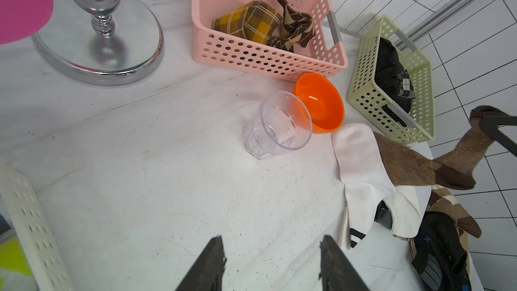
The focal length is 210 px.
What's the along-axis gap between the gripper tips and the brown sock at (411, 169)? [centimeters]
23.4cm

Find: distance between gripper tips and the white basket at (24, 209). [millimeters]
208mm

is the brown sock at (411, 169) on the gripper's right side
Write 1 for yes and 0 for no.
1

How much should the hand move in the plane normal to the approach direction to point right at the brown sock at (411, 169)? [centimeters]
25.4cm right, then 14.5cm down

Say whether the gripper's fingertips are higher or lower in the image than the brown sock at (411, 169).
lower

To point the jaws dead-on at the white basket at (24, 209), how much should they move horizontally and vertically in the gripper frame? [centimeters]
19.3cm left, then 4.7cm down

